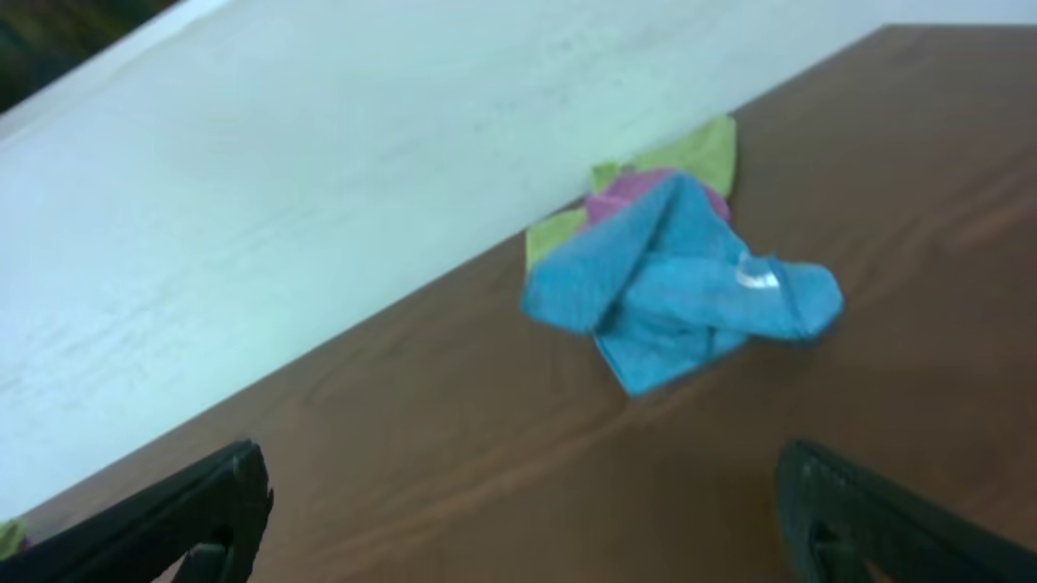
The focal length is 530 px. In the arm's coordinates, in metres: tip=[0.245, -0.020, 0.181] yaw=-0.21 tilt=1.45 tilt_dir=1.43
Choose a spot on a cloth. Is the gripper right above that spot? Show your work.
Cloth: pixel (653, 284)
Where the gripper would land: below the picture
Error right in the picture ≈ 0.030 m
Error up in the picture ≈ 0.256 m
Picture right, in the arm's axes = (cos(yaw), sin(yaw)) = (cos(-0.21), sin(-0.21)) = (0.978, -0.208)
Picture up, in the arm's axes = (-sin(yaw), cos(yaw)) = (0.208, 0.978)
Move = error right × picture right + error up × picture up = 0.030 × (0.978, -0.208) + 0.256 × (0.208, 0.978) = (0.083, 0.244) m
Goal = tip + move = (0.245, -0.020) + (0.083, 0.244) = (0.328, 0.224) m
Distance to move = √(0.083² + 0.244²) = 0.258 m
Lined up (within 0.02 m)? 0.258 ≥ 0.02, so no
